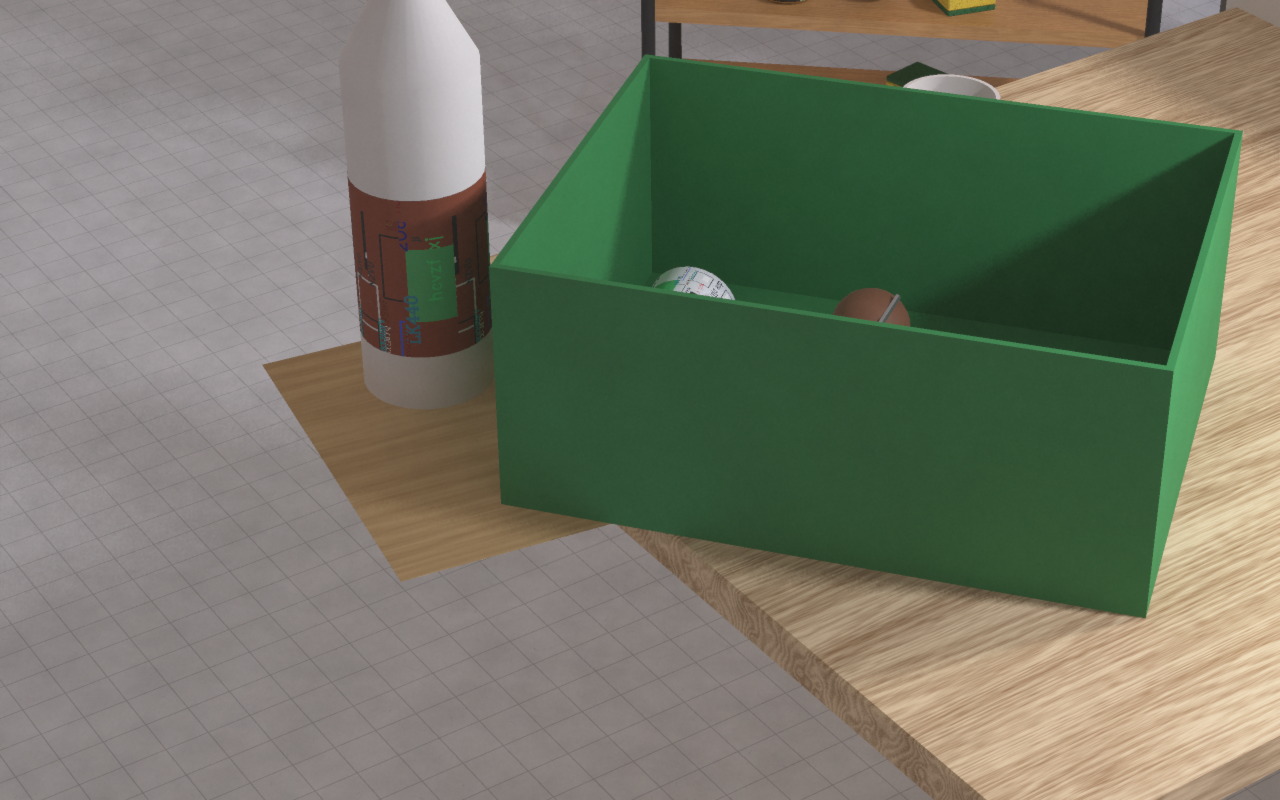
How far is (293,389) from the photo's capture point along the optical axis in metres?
1.776

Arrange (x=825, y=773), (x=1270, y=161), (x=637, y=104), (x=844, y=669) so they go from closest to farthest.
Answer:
(x=844, y=669) → (x=637, y=104) → (x=1270, y=161) → (x=825, y=773)

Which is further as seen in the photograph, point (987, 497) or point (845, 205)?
point (845, 205)

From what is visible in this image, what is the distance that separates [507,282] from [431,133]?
0.132m

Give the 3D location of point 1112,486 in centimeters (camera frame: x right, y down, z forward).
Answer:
(26.8, 4.9, 151.5)

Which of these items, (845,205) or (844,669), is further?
(845,205)

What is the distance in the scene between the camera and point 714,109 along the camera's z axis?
1.809 metres

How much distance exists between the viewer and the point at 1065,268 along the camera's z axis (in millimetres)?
1789

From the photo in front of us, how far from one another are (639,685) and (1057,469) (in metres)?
1.012

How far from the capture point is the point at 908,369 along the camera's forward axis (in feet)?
4.974

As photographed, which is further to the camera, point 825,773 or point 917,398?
point 825,773

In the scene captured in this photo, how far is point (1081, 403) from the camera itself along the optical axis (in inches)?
58.75

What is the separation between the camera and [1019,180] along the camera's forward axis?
1.765m

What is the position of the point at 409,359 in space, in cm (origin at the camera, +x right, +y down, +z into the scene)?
(-14.9, -2.6, 173.3)

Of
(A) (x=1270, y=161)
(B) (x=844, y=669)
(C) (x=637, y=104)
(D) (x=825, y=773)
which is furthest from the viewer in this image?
(D) (x=825, y=773)

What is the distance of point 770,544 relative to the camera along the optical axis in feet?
5.289

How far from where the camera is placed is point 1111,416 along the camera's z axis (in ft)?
4.891

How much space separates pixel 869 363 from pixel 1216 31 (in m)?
0.834

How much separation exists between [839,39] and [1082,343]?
189.3cm

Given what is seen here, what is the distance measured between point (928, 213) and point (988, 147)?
6.7cm

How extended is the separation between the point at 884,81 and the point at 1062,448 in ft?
5.543

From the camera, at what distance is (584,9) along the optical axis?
12.259 feet

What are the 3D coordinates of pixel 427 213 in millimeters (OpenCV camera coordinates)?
(-133, -117, 1675)
